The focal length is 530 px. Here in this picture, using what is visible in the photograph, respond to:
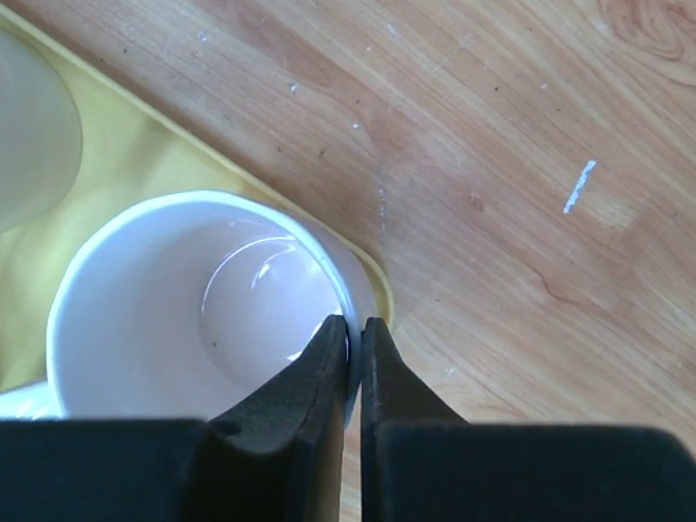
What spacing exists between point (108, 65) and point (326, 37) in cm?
8.7

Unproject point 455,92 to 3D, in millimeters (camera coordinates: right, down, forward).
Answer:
(45, -71, 221)

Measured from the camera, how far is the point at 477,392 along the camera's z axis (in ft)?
0.878

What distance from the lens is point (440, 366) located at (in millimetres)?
262

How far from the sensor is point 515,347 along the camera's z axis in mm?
260

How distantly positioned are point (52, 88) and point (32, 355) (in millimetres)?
121

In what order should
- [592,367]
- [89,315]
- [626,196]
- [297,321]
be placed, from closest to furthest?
[89,315]
[297,321]
[626,196]
[592,367]

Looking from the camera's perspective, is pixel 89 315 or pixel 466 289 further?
pixel 466 289

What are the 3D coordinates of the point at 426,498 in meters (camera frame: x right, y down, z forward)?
(0.005, 0.014, 0.030)

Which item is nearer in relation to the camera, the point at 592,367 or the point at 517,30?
the point at 517,30

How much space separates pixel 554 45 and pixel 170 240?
170 millimetres

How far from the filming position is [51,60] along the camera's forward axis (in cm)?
21.1

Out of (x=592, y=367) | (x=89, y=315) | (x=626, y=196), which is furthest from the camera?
(x=592, y=367)

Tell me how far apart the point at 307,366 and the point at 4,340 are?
0.206 metres

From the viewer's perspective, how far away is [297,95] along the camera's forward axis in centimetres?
22.0

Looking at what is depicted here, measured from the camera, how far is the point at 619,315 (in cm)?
25.6

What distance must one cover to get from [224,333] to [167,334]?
24mm

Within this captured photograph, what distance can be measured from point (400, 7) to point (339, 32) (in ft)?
0.087

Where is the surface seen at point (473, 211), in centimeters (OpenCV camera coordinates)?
(5.7, -2.2, 23.8)

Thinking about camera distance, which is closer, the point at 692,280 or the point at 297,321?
the point at 297,321

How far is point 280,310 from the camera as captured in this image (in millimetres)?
212

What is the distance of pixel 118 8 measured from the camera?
208mm

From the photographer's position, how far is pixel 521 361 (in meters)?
0.263
